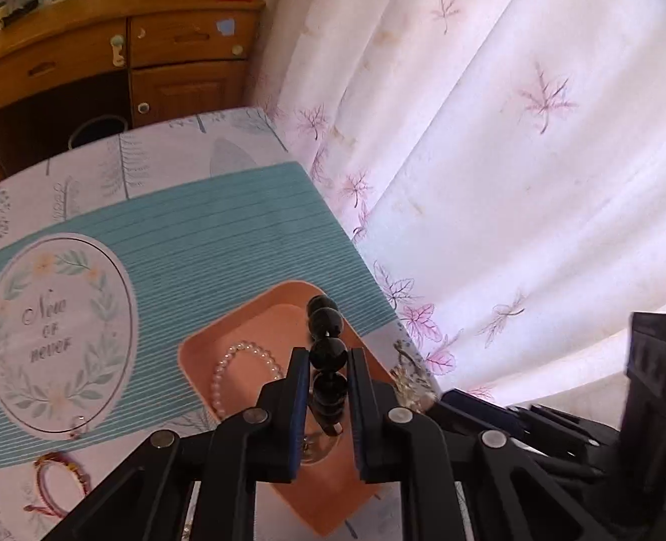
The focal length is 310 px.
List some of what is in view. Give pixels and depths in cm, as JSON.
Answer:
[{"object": "pink tray", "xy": [257, 318], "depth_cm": 27.6}]

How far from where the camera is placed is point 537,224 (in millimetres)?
283

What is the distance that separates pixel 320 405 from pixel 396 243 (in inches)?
13.18

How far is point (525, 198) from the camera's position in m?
0.28

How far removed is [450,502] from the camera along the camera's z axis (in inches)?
1.77

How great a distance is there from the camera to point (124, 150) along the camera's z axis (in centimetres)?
31.2

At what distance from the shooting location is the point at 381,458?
0.214 feet

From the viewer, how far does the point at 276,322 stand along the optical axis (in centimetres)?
28.1

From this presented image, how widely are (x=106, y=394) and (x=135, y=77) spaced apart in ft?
2.64

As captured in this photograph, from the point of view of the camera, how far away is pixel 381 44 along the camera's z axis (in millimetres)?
340

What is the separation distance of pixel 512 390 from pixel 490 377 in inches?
1.44

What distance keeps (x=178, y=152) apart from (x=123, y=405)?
11.84 inches

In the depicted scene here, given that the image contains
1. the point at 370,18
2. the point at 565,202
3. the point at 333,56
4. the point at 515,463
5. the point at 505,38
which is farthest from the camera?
the point at 333,56

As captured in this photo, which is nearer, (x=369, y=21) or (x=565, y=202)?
(x=565, y=202)

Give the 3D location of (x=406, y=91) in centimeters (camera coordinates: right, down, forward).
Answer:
(11.1, -27.1, 40.1)

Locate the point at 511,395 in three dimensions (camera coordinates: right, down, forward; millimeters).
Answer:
(220, 152, 309)

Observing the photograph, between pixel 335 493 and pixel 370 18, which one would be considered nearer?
pixel 335 493

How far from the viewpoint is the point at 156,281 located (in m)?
0.26
